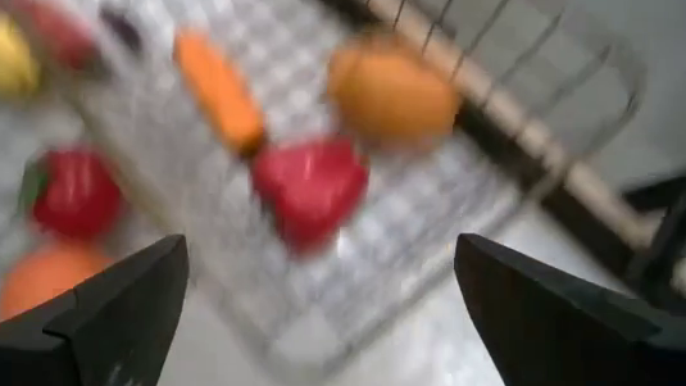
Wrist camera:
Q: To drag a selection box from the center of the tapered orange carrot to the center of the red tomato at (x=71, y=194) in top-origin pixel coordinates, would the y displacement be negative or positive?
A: positive
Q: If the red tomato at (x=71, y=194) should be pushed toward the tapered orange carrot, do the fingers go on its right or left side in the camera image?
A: left
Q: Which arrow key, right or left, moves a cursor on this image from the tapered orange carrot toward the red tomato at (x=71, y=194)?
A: left
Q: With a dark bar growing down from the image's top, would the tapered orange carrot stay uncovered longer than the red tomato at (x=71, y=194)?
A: no
